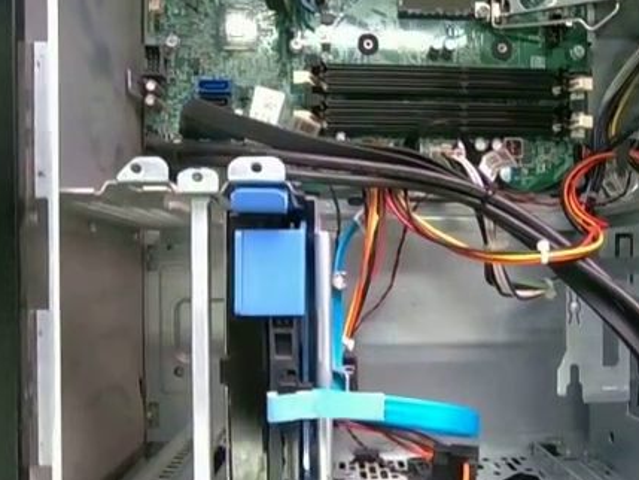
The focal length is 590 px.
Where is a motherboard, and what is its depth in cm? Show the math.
Pixel: (332, 27)
Opposite edges: (147, 49), (589, 55)
Apparent size = sqrt((589 - 147)^2 + (55 - 49)^2) = 442 px
True size ≈ 24.1 cm
Distance from the camera = focal length * true size / apparent size = 590 * 24.1 / 442 = 32.2 cm
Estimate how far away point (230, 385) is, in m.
0.184
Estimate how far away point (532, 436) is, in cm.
34.6
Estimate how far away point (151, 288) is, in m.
0.327
